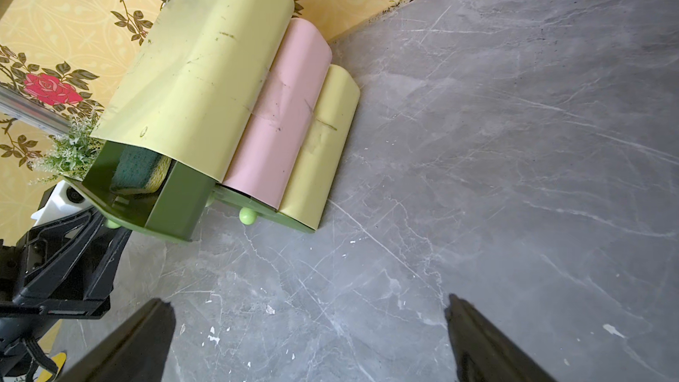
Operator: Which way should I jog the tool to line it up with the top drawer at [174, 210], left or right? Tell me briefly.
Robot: Hmm, left.
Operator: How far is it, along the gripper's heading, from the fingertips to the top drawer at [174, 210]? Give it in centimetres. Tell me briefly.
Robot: Roughly 11.4 centimeters.
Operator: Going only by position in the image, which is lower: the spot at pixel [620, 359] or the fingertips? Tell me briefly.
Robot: In the image, the spot at pixel [620, 359] appears lower than the fingertips.
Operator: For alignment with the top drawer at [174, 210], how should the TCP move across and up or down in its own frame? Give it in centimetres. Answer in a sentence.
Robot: It's 9.7 centimeters to the left and 5.0 centimeters down in the gripper's frame.
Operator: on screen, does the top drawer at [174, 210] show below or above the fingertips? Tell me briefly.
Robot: The top drawer at [174, 210] appears above the fingertips in the shot.
